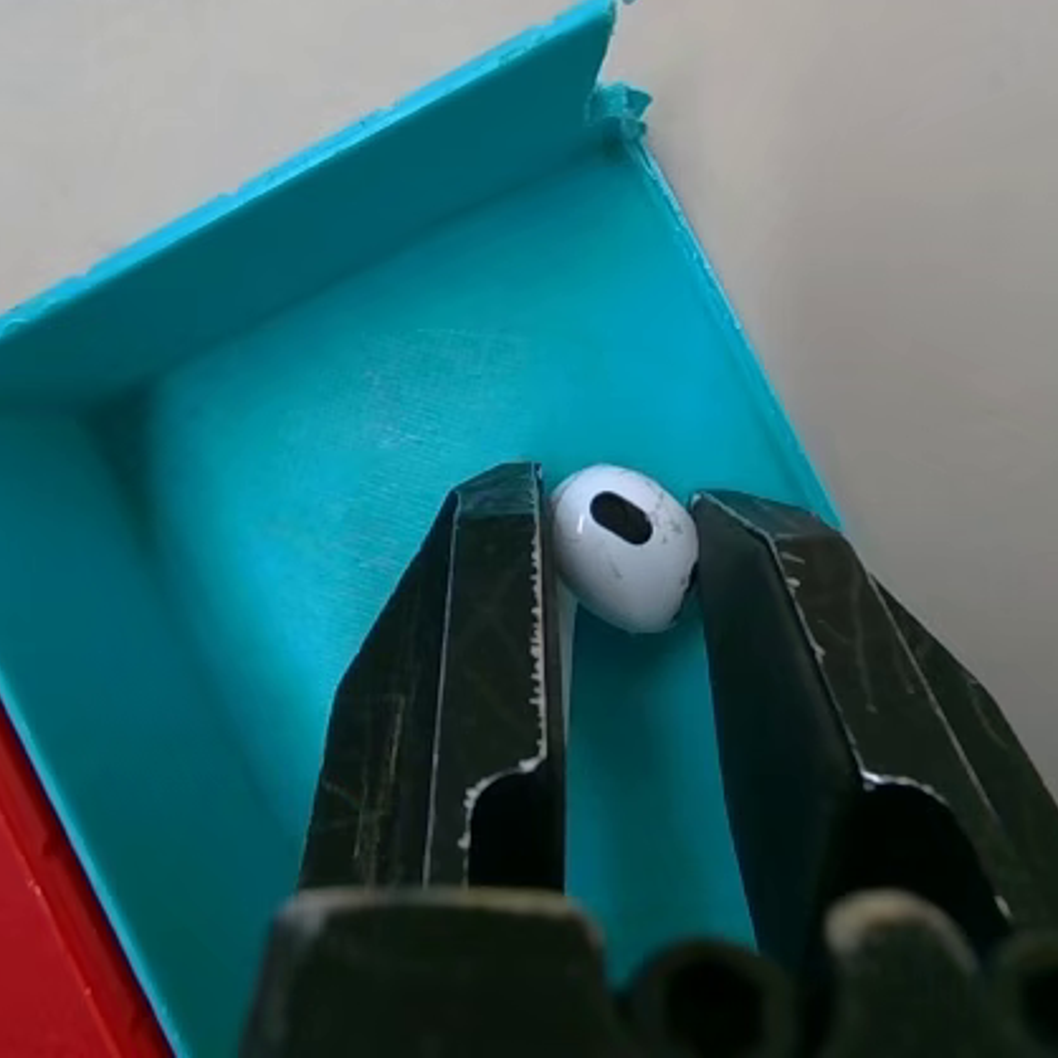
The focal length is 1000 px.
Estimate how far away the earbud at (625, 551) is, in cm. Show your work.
Actual size ≈ 1.5 cm
Opposite edges: (625, 469), (625, 628)
Size in pixels = 628 − 469 = 159 px
Depth = focal length × actual size ÷ size in pixels = 1000 × 1.5 ÷ 159 = 9.4 cm
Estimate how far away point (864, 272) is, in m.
0.111
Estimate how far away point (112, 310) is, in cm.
9.0
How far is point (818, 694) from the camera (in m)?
0.065
